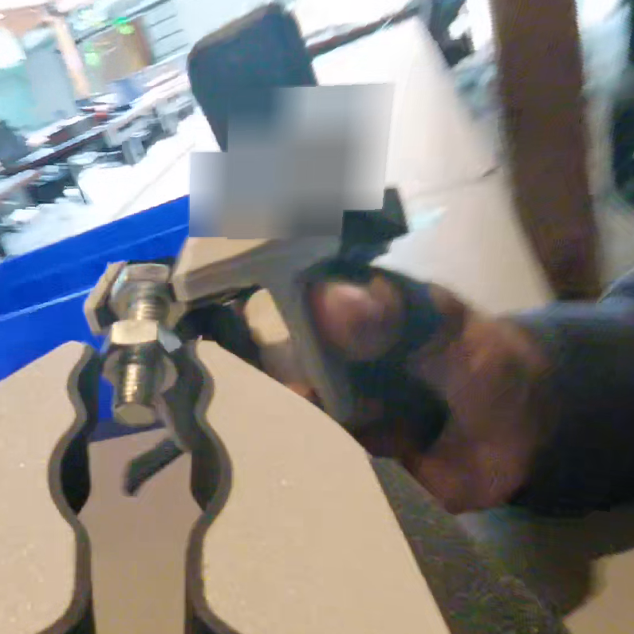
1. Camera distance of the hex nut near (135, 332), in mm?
About 132mm
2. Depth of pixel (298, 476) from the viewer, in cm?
About 9.1cm
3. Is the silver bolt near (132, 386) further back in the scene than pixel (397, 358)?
Nope
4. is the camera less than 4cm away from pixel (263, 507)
Nope
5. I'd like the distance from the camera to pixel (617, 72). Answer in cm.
About 150.9cm
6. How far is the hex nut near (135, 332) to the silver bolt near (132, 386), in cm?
About 1.3cm
